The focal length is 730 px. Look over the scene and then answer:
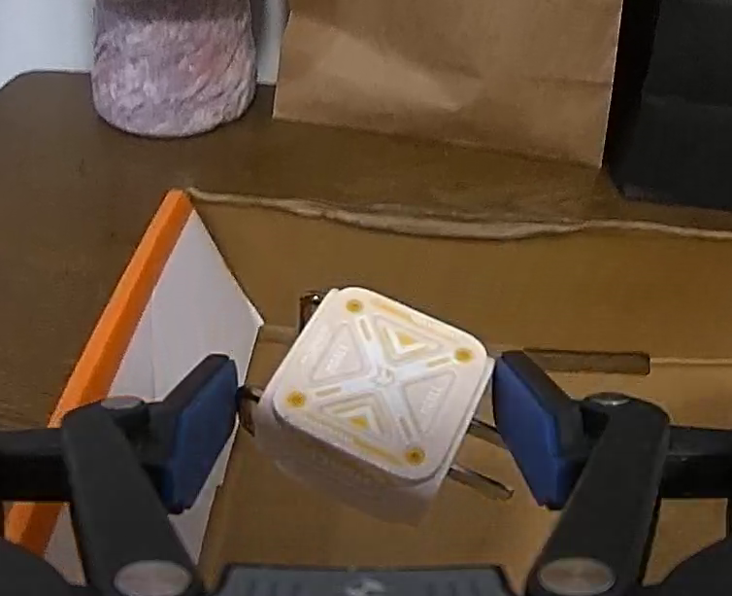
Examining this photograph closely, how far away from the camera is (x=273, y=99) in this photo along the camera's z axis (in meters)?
0.449

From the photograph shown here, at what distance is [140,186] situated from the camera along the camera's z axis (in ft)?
1.275

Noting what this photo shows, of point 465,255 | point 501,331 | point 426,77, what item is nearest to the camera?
point 465,255

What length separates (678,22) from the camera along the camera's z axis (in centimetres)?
33.7

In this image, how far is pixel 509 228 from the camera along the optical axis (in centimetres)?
25.8

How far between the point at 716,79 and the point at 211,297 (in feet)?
0.950

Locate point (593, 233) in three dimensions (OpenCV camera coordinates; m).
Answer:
(0.084, -0.022, 0.257)

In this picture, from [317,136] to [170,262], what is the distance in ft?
0.731

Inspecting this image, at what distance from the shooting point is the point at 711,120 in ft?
1.201

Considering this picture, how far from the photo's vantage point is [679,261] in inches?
10.31

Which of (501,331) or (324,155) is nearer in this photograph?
(501,331)

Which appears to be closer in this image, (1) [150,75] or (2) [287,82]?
(1) [150,75]

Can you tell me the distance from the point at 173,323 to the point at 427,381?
0.363 feet

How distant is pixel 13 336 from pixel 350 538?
0.566 feet

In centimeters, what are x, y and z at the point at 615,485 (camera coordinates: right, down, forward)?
(3.0, 2.3, 8.2)

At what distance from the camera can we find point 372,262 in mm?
272

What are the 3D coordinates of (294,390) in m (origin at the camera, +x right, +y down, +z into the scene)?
(-0.015, 0.019, 0.148)

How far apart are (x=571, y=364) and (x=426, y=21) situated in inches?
8.74

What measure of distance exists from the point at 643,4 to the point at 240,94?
0.824ft

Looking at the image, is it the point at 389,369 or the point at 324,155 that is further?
the point at 324,155

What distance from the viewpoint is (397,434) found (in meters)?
0.142

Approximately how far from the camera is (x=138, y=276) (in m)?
0.216

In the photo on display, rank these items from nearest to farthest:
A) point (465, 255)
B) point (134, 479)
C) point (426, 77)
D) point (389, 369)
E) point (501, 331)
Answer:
1. point (134, 479)
2. point (389, 369)
3. point (465, 255)
4. point (501, 331)
5. point (426, 77)
